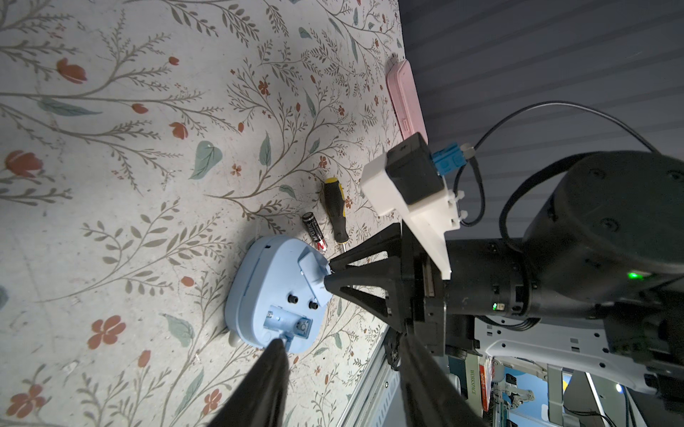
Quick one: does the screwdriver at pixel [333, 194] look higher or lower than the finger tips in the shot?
Higher
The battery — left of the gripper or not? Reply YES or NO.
YES
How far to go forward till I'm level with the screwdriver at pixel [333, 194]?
About 20.7 cm
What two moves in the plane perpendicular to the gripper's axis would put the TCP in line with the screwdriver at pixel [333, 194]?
0.9 cm to the left; 2.4 cm down
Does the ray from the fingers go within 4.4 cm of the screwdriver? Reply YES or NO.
YES
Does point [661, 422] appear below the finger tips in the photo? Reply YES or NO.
YES
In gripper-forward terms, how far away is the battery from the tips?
About 17.5 cm
